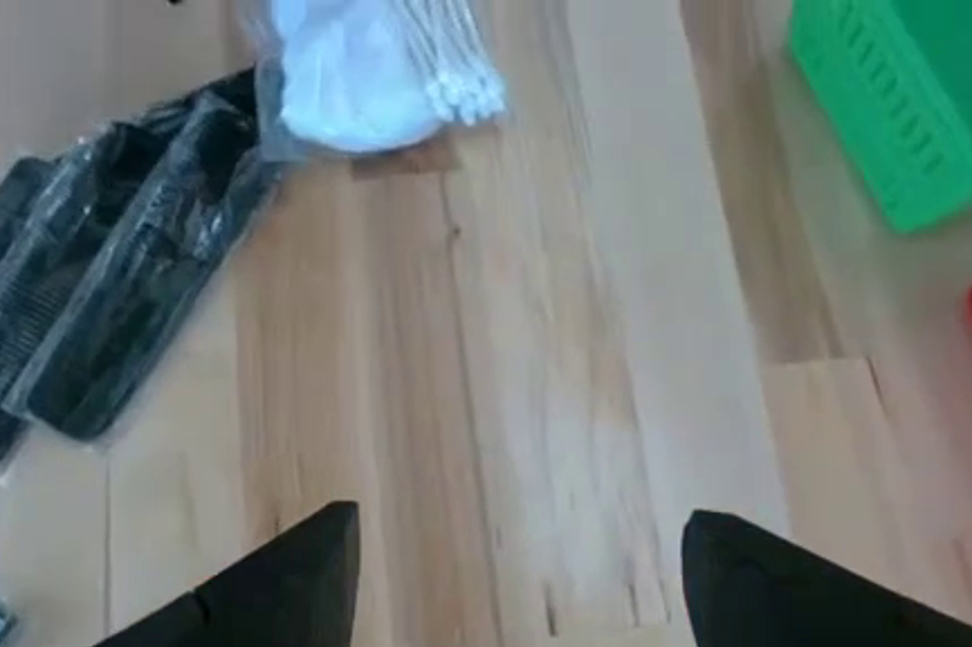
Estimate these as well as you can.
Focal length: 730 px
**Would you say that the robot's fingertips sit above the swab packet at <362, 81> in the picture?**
Nope.

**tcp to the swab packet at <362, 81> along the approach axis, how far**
Roughly 7.0in.

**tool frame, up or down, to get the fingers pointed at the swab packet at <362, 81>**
Up.

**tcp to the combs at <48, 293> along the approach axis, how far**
Roughly 5.8in.

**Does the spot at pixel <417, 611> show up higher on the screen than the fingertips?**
Nope.

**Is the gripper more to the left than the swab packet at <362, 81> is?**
Nope.

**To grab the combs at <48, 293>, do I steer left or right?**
Left.

